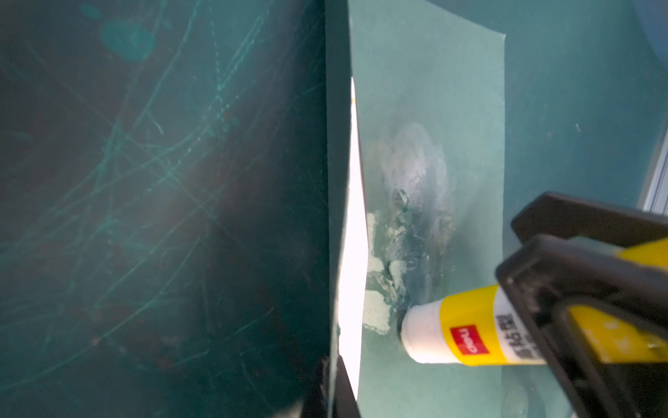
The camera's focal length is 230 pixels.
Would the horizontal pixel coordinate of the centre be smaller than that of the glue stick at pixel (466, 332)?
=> Yes.
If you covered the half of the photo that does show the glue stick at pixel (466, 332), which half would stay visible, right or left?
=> Left.
